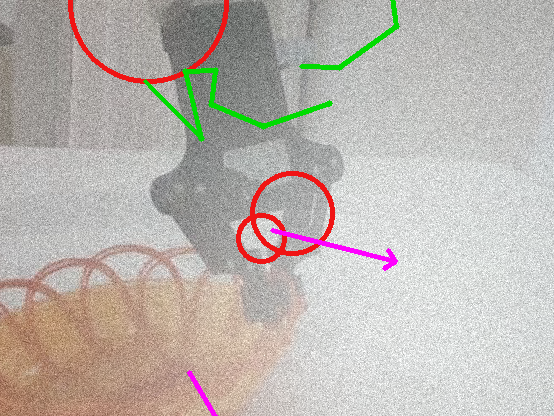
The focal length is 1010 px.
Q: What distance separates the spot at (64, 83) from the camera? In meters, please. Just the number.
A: 1.84
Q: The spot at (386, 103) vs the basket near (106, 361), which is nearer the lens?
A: basket near (106, 361)
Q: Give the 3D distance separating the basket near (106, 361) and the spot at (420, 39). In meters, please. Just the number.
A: 0.95
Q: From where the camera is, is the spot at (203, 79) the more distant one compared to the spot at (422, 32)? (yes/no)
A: No
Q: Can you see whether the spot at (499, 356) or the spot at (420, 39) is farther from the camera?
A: spot at (420, 39)
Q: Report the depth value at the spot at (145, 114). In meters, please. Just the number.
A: 1.78
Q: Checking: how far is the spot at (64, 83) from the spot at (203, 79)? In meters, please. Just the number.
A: 1.47
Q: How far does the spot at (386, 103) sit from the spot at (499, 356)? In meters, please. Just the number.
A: 0.95
